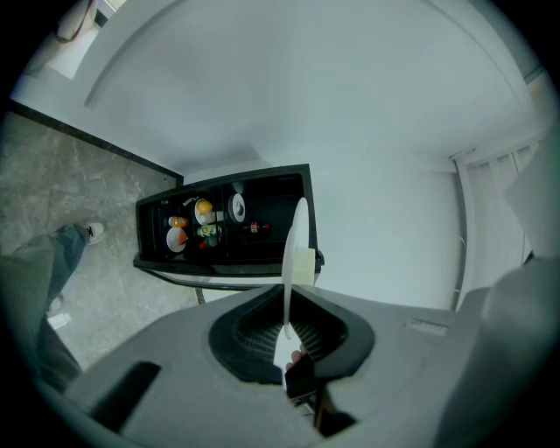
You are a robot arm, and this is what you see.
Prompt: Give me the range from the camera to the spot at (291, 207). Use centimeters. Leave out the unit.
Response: 77.8

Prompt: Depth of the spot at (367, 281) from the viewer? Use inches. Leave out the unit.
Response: 32.1

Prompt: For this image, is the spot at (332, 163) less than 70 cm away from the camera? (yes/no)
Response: No

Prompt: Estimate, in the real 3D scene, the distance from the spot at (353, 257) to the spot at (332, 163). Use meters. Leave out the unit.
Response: 0.682

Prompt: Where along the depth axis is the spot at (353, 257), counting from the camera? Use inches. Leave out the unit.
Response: 32.8

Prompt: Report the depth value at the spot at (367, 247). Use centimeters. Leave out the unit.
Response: 82.3

